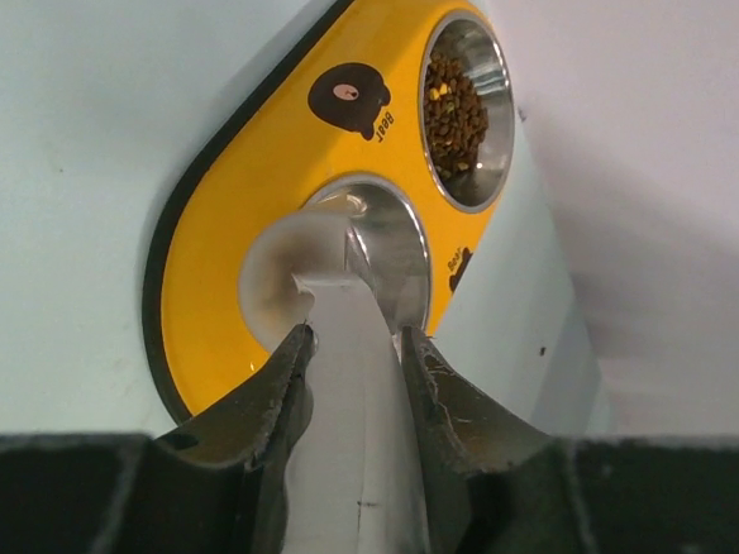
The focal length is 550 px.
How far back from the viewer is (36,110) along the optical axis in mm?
211

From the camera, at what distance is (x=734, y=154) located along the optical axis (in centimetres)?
50.9

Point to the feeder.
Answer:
(249, 209)

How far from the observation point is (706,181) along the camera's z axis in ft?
1.783

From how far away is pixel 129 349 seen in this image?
249 mm

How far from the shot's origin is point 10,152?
0.205 metres

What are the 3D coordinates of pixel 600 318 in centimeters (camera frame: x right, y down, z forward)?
(33.8, 6.0, 79.4)

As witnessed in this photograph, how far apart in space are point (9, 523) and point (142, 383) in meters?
0.242

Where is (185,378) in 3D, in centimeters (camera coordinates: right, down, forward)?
(-8.9, 4.9, 26.3)

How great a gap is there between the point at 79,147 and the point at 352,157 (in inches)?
5.16

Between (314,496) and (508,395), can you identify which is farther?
(508,395)

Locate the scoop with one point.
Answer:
[292, 264]

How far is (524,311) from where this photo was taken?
60.8 cm

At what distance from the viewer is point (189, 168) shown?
26.5 centimetres

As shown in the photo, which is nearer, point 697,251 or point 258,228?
point 258,228

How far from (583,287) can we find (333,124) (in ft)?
1.899

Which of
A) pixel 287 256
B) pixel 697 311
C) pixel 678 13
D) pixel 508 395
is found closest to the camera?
pixel 287 256

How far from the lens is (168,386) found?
0.859 feet

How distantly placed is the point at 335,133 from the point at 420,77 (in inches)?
3.34
